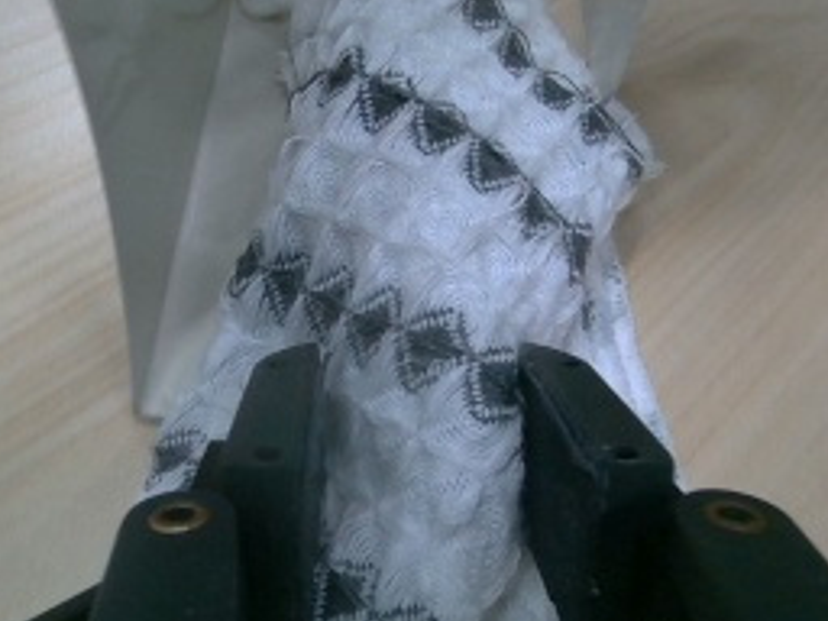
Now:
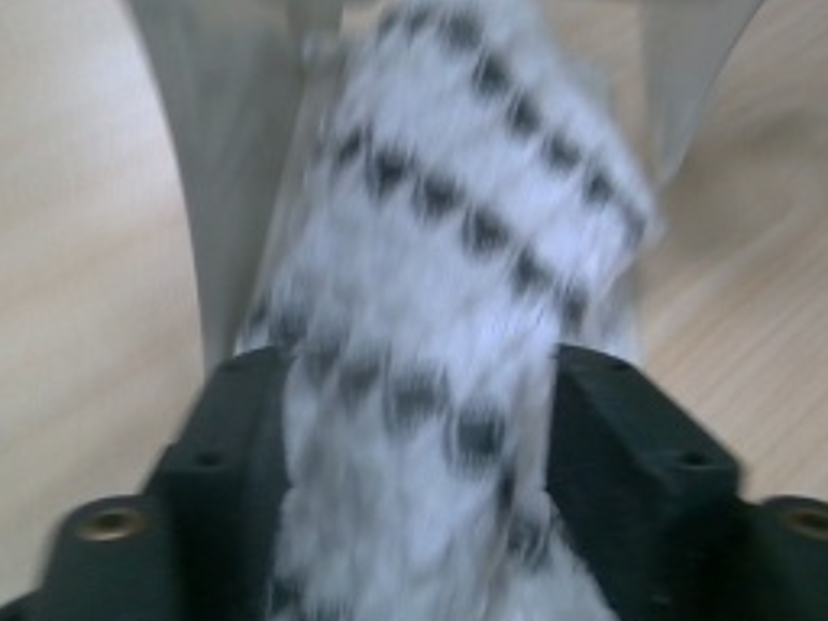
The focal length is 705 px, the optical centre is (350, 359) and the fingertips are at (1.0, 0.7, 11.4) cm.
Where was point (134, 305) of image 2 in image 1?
[43, 255]
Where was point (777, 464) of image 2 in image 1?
[731, 385]
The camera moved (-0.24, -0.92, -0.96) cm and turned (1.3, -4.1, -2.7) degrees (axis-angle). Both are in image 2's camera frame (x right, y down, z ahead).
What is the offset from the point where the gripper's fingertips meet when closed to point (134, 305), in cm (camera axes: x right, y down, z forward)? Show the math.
Match in image 1: (43, 255)
Lens distortion: small
With the camera's turn undone = (43, 255) rotated by (-1.3, 4.1, 2.7) degrees = (107, 261)
Parallax in y = 261 − 305 = -44 px
Pixels from centre = 261 − 359 = -98 px
Depth = (focal length × move down − pixels from centre × move ahead) ÷ parallax = (705 × (-0.92) − (-98) × (-0.96)) ÷ (-44) = (-648.6 − 94.08) ÷ (-44) = -742.68 ÷ (-44) = 16.9 cm
Right of the camera = (x − centre x) × depth ÷ focal length = (134 − 350) × 16.9 ÷ 705 = -5.2 cm
Down from the camera = (y − centre y) × depth ÷ focal length = (305 − 359) × 16.9 ÷ 705 = -1.3 cm
From the fingertips = (right, down, depth) − fingertips = (-5.2, -1.3, 16.9) − (1.0, 0.7, 11.4) = (-6.2, -2.0, 5.5) cm
Would the fingertips close on that exact spot? no
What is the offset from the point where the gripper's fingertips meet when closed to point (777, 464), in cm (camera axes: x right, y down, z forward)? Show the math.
Match in image 1: (731, 385)
Lens distortion: small
With the camera's turn undone = (731, 385) rotated by (-1.3, 4.1, 2.7) degrees = (797, 422)
Parallax in y = 422 − 464 = -42 px
Pixels from centre = 422 − 359 = 63 px
Depth = (focal length × move down − pixels from centre × move ahead) ÷ parallax = (705 × (-0.92) − 63 × (-0.96)) ÷ (-42) = (-648.6 − (-60.48)) ÷ (-42) = -588.12 ÷ (-42) = 14.0 cm
Right of the camera = (x − centre x) × depth ÷ focal length = (777 − 350) × 14.0 ÷ 705 = 8.5 cm
Down from the camera = (y − centre y) × depth ÷ focal length = (464 − 359) × 14.0 ÷ 705 = 2.1 cm
From the fingertips = (right, down, depth) − fingertips = (8.5, 2.1, 14.0) − (1.0, 0.7, 11.4) = (7.5, 1.4, 2.6) cm
Would the fingertips close on that exact spot? no
